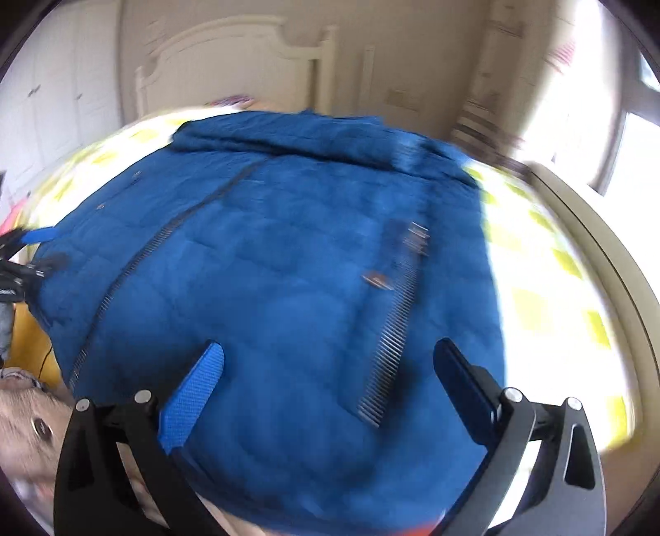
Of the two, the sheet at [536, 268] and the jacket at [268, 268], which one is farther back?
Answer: The sheet, I'd say.
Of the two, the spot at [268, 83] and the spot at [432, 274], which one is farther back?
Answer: The spot at [268, 83], I'd say.
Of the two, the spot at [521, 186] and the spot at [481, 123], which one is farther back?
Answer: The spot at [481, 123], I'd say.
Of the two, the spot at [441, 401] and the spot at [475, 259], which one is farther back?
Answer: The spot at [475, 259], I'd say.
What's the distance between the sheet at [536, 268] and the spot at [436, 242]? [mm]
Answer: Best guess: 145 mm.
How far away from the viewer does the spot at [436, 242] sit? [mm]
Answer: Somewhere near 181 mm.
